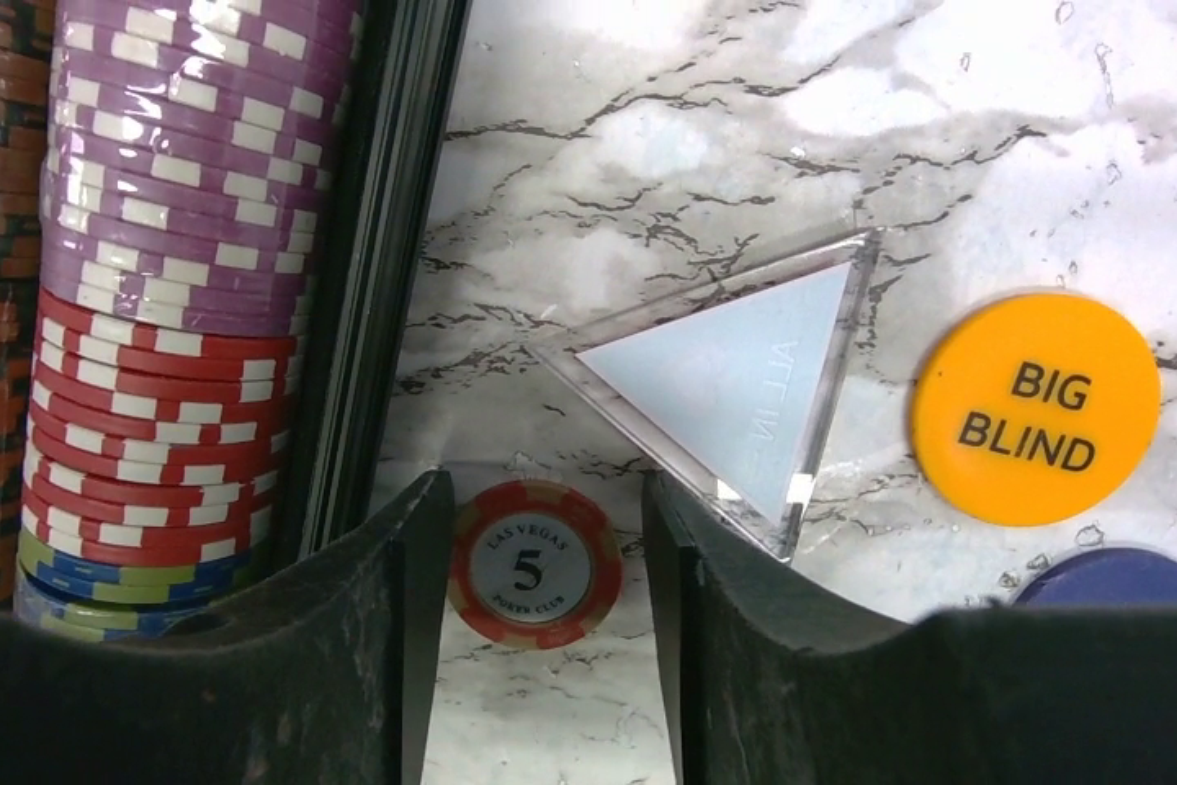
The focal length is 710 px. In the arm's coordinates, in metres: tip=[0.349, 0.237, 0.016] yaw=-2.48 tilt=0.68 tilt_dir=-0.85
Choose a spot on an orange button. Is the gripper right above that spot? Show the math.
Orange button: at (1037, 393)
Spot straight below the gripper: (552, 482)
Gap right in the picture ≈ 0.099 m
Gap up in the picture ≈ 0.019 m
Picture right, in the arm's axes = (cos(yaw), sin(yaw)) = (cos(-2.48), sin(-2.48)) = (-0.789, -0.614)
Picture up, in the arm's axes = (-sin(yaw), cos(yaw)) = (0.614, -0.789)
Move = gap right × picture right + gap up × picture up = 0.099 × (-0.789, -0.614) + 0.019 × (0.614, -0.789) = (-0.066, -0.076) m
New position = tip + move = (0.349, 0.237) + (-0.066, -0.076) = (0.283, 0.161) m
Length of the move = √((-0.066)² + (-0.076)²) = 0.101 m
Lined up (within 0.02 m)? 0.101 ≥ 0.02, so no
